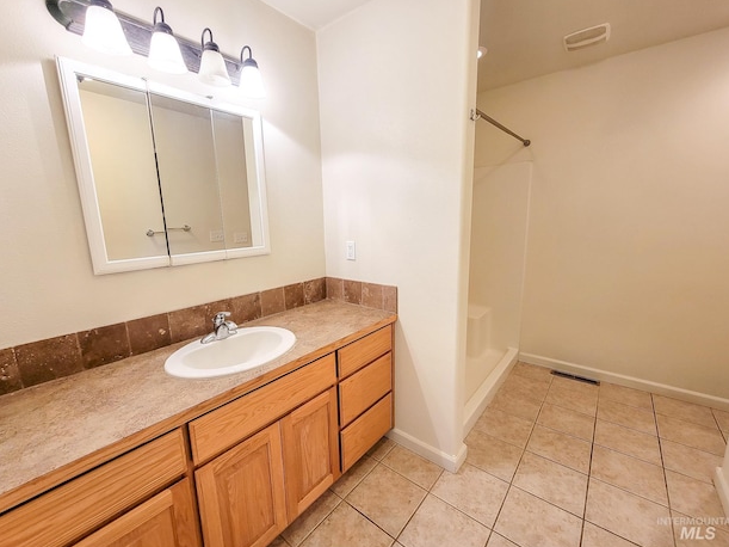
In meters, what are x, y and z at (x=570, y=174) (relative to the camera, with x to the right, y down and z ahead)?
(1.57, -0.75, 2.31)

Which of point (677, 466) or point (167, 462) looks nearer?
point (167, 462)

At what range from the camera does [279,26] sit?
5.16ft

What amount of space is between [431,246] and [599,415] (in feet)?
5.61

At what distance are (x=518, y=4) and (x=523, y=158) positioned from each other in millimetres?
1146

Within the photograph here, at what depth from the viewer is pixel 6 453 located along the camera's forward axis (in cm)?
69

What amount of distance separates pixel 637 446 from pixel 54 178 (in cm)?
299

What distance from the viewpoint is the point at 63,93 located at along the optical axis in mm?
989

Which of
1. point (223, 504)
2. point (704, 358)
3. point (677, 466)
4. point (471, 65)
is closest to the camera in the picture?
point (223, 504)

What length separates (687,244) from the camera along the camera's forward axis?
2005 millimetres

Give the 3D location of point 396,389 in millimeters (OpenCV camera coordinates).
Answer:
(186, 676, 1750)

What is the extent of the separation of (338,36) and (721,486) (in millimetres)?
2910

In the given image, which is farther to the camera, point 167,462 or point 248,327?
point 248,327

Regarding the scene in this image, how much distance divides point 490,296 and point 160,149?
8.66ft

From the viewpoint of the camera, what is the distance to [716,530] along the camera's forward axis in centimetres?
127

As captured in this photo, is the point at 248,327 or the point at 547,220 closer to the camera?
the point at 248,327

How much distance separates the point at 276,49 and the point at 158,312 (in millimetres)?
1425

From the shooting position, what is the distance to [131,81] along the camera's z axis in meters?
1.13

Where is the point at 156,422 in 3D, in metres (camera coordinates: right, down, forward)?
(-0.55, 0.39, 0.79)

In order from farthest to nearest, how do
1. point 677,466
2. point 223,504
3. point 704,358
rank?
point 704,358, point 677,466, point 223,504

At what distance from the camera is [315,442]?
1283 millimetres

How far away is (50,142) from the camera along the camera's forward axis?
985 millimetres

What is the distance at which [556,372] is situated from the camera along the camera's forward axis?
2560 millimetres
